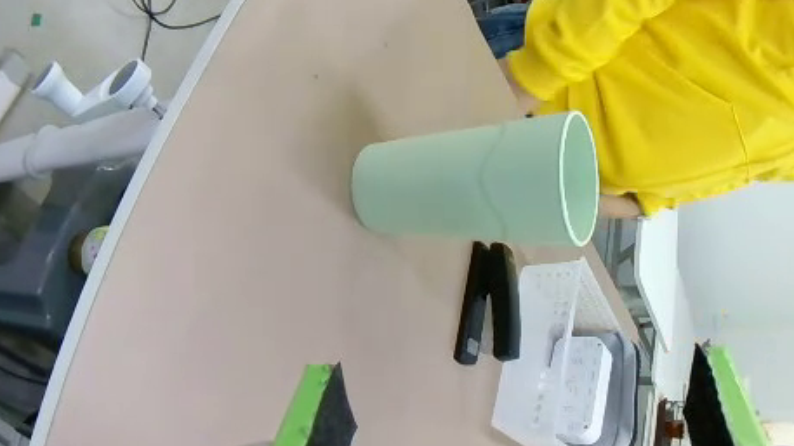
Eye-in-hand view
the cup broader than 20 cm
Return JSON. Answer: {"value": false}
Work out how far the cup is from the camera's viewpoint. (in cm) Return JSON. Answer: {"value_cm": 39.3}
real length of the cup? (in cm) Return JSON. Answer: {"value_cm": 17.6}
